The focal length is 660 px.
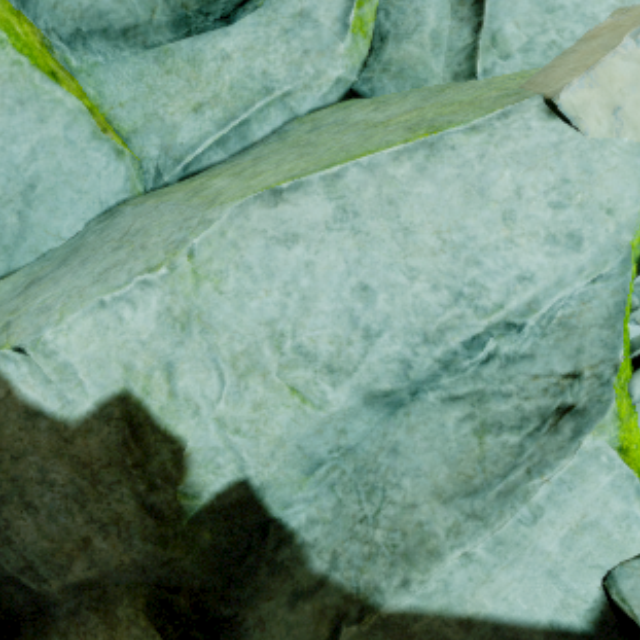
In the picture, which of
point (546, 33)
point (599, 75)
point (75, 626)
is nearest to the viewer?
point (599, 75)

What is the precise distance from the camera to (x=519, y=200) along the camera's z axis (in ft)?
8.30

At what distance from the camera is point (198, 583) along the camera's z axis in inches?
109

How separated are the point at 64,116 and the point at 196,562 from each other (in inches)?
86.3

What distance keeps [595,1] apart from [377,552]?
8.22 feet

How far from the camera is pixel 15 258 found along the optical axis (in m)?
3.41

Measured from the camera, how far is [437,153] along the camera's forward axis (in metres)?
2.50

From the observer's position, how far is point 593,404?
8.12 feet

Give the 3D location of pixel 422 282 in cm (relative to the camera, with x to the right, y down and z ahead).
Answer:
(36, -15, 258)

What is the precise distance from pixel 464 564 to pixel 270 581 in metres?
0.78

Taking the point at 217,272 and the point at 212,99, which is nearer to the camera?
the point at 217,272

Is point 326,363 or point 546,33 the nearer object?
point 326,363

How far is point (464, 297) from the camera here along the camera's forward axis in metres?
2.59

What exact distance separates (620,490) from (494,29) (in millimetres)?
2040

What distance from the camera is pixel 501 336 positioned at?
8.72 ft

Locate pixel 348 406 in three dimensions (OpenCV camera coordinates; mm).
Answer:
(91, 330, 2738)

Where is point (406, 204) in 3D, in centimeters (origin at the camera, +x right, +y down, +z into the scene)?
(30, -44, 251)

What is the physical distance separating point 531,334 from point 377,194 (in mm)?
766

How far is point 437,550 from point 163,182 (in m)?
2.22

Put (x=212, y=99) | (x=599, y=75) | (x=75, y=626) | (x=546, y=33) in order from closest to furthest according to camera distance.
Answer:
(x=599, y=75) < (x=75, y=626) < (x=546, y=33) < (x=212, y=99)

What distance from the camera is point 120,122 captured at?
351 centimetres

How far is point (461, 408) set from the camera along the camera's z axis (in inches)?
106
